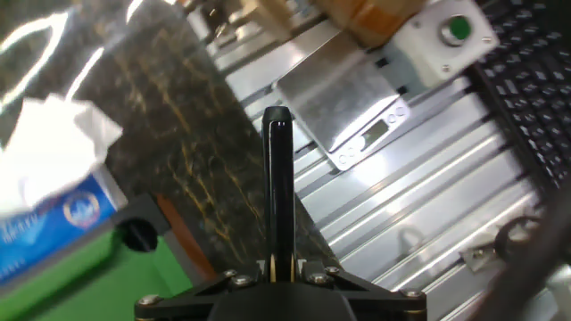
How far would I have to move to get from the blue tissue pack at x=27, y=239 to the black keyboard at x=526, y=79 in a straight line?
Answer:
About 53.1 cm, straight-line.
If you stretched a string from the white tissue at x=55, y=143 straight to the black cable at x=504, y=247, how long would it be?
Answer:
About 44.8 cm apart.
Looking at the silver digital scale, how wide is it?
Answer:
Approximately 10.4 cm.
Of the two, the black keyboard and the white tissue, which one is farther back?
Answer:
The black keyboard, by depth.
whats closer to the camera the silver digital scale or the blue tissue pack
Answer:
The nearer one is the blue tissue pack.
